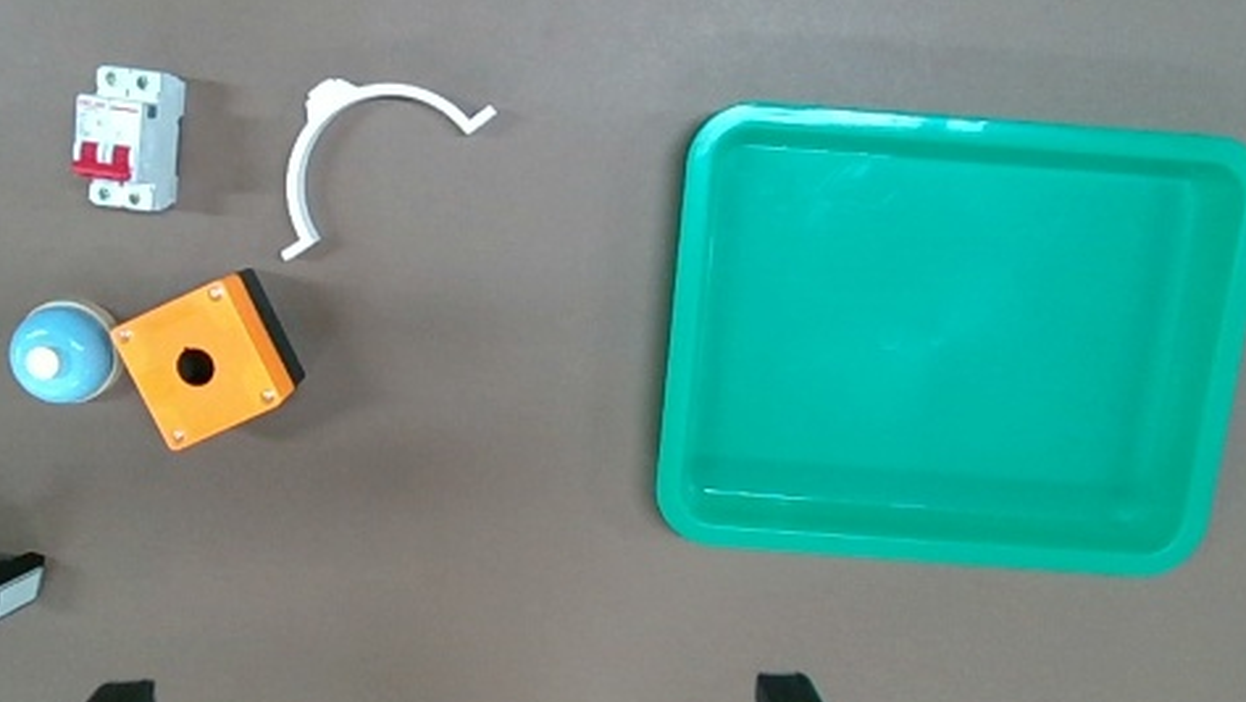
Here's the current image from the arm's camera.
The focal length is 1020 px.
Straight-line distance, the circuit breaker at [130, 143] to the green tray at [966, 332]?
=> Around 496 mm.
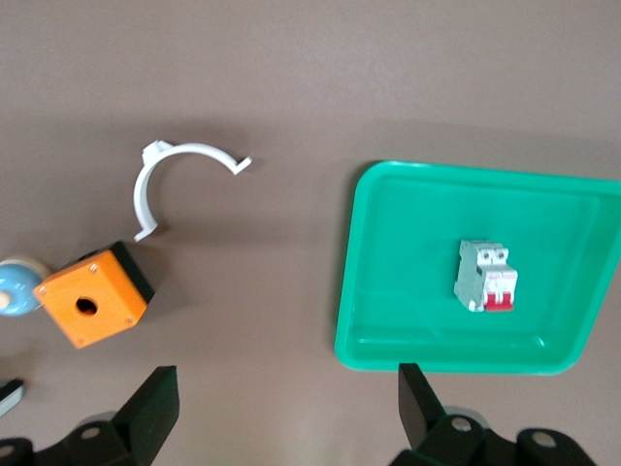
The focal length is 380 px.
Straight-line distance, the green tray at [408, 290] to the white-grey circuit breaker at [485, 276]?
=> Around 100 mm.
